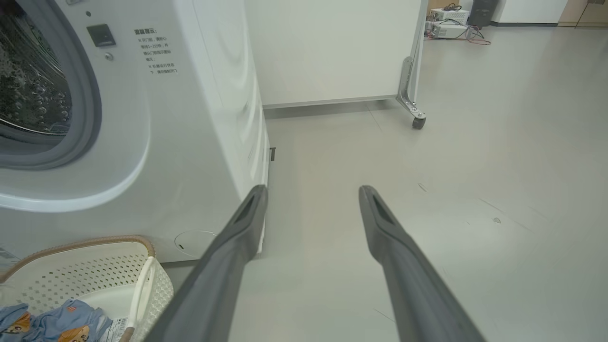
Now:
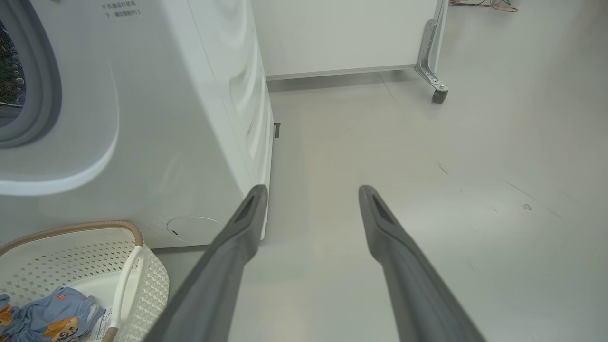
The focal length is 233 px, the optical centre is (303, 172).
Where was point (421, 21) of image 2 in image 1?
[400, 58]
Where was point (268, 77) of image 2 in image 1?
[264, 106]
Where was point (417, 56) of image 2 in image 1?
[397, 87]
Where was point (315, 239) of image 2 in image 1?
[308, 252]
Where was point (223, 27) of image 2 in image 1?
[231, 73]
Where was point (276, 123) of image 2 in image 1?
[272, 148]
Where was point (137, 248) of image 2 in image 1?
[150, 258]
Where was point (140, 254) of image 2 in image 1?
[152, 265]
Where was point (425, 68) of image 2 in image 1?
[405, 98]
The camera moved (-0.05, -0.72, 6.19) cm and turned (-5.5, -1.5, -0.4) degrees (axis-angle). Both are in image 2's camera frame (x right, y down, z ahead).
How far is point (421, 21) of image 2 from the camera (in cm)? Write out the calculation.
In image 1: (400, 58)
Lens distortion: small
Without the rotation = (400, 58) rotated by (5.5, 1.5, 0.4) degrees = (414, 28)
Parallax in x = 414 - 421 = -7 px, too small to triangulate
Depth ~ 77.8 cm
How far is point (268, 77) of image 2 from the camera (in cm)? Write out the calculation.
In image 1: (264, 106)
Lens distortion: small
Without the rotation = (264, 106) rotated by (5.5, 1.5, 0.4) degrees = (270, 81)
Parallax in y = 81 - 77 = 4 px, too small to triangulate
Depth ~ 84.5 cm
